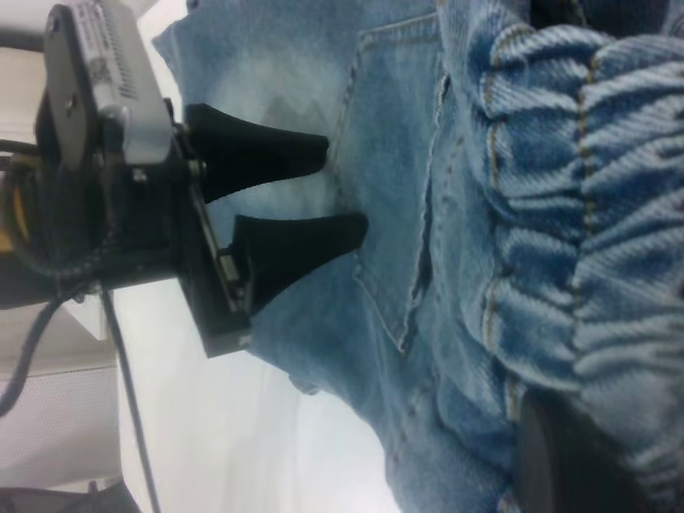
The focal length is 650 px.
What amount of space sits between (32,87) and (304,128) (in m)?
0.787

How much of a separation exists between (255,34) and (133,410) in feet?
2.064

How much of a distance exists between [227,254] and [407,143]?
90 millimetres

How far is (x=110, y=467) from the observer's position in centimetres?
346.5

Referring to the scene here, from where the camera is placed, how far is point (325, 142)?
33.4 cm

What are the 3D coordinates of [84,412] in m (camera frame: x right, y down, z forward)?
(-1.285, 0.766, 3.361)

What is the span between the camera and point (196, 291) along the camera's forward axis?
0.253 metres

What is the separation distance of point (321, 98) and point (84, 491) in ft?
11.235

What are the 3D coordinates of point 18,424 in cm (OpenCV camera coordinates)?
(-157.0, 80.4, 325.2)

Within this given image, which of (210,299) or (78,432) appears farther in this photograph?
(78,432)

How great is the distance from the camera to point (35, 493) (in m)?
3.174

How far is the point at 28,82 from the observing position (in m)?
0.981

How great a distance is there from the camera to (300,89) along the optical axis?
0.360 meters

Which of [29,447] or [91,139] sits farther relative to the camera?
[29,447]

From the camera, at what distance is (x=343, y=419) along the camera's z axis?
1.323ft

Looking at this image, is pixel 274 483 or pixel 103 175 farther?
pixel 274 483

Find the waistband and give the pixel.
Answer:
(597,214)

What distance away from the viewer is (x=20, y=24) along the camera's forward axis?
3.038 ft
